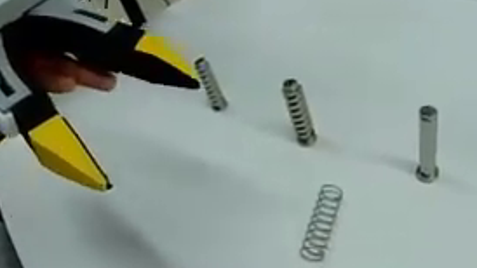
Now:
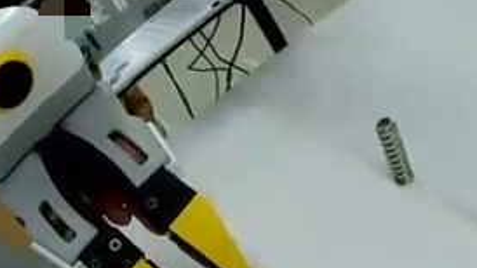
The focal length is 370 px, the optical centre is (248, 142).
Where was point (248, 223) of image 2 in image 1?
[103, 152]
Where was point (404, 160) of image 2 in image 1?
[217, 91]
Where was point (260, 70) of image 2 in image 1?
hidden
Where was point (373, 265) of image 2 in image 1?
[193, 164]
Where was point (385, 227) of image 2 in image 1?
[204, 139]
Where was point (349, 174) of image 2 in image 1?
[180, 109]
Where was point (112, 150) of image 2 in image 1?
moved
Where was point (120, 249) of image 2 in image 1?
moved
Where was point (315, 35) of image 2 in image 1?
[170, 14]
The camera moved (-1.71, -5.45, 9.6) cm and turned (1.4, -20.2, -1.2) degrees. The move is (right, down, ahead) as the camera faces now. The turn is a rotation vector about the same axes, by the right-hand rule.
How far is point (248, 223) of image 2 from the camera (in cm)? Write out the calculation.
In image 1: (103, 152)
Lens distortion: too large to triangulate
Estimated depth ≈ 33.0 cm
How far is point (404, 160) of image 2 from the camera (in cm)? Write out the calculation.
In image 1: (217, 91)
Lens distortion: too large to triangulate
Estimated depth ≈ 25.6 cm
